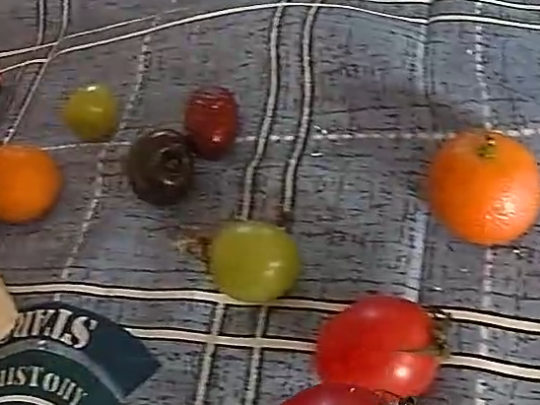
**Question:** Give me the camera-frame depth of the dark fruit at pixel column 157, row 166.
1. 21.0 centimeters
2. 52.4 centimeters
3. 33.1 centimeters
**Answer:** 1

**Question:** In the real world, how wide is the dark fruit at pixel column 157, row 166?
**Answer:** 2.4 centimeters

